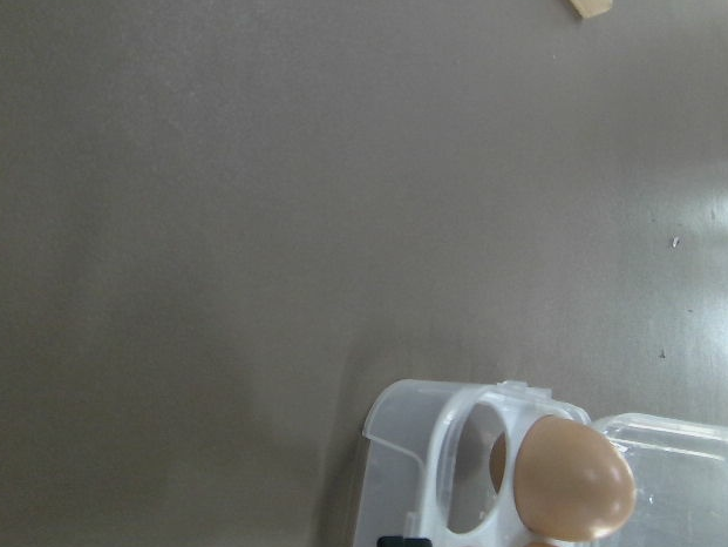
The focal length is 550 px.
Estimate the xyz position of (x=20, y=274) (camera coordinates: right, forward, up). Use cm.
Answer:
(-7.4, 11.8, 0.0)

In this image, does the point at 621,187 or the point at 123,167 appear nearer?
the point at 123,167

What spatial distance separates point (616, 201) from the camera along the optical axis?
34.4 centimetres

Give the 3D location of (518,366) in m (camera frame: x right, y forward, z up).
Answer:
(0.073, 0.258, -0.044)

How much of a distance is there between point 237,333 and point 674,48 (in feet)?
1.48

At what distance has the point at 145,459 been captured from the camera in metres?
0.14

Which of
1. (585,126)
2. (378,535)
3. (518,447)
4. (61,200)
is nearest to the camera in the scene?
(61,200)

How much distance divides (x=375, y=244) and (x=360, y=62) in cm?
6.4

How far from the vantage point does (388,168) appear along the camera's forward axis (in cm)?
20.0

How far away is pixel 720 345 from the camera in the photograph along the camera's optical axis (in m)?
0.51

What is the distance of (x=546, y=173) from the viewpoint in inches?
11.13

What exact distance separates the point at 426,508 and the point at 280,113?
12.6 centimetres

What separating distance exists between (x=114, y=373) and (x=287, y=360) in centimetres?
5.1

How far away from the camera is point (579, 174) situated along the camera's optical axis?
12.16 inches

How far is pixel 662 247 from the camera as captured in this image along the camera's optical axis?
0.40 metres

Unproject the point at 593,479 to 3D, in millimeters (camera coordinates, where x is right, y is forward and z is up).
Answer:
(77, 183, -69)

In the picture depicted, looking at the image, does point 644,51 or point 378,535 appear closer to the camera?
point 378,535

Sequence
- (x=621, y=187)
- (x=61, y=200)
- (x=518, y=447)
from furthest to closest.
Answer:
(x=621, y=187)
(x=518, y=447)
(x=61, y=200)

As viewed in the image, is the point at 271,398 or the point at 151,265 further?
the point at 271,398

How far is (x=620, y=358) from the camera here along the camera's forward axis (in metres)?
0.34

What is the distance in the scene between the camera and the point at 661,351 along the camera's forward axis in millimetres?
394

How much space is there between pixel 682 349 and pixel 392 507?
35.5 cm

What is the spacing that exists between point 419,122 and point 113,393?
0.14 metres
